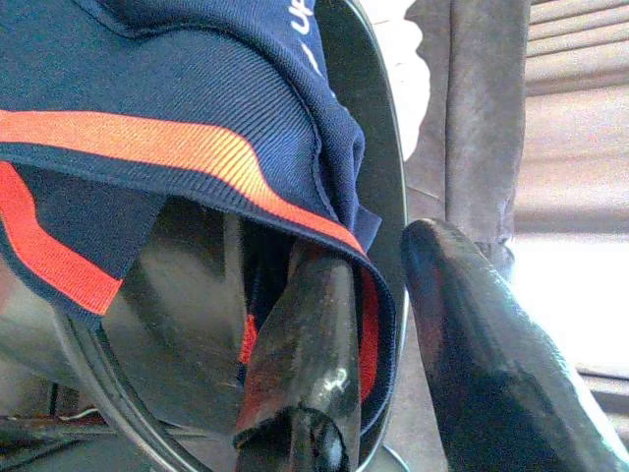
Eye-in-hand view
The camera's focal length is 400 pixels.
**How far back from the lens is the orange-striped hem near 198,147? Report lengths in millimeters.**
81 mm.

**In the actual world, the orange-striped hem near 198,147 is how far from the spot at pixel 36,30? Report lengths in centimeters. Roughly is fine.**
Just about 8 cm.

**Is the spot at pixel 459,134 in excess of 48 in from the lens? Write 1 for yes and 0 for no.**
0

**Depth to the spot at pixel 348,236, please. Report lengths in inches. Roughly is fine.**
Approximately 3 in.

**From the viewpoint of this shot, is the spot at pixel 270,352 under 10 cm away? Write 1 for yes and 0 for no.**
1

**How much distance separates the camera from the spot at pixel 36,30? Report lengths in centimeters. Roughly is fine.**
11 cm, roughly.

